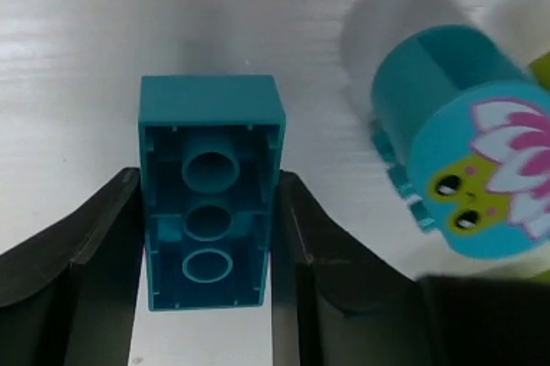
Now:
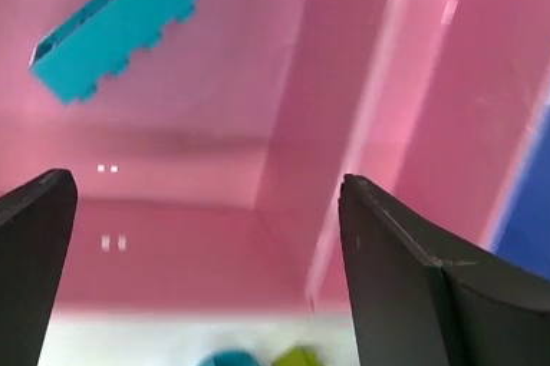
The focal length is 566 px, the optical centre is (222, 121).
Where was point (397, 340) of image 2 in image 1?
on the gripper
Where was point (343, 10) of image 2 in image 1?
out of view
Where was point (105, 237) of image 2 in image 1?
out of view
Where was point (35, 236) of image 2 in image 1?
on the gripper
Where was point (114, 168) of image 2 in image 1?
out of view
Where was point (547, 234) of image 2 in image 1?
out of view
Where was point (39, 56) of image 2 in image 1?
out of view
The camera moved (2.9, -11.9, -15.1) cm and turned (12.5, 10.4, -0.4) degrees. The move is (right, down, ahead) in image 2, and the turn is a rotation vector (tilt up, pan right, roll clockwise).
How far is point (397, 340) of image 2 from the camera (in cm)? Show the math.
Match in image 1: it moves with the camera, so can't triangulate
Depth ≈ 9.6 cm
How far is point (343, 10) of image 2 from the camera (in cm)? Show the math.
Match in image 1: out of view, so can't triangulate
Depth ≈ 21.1 cm
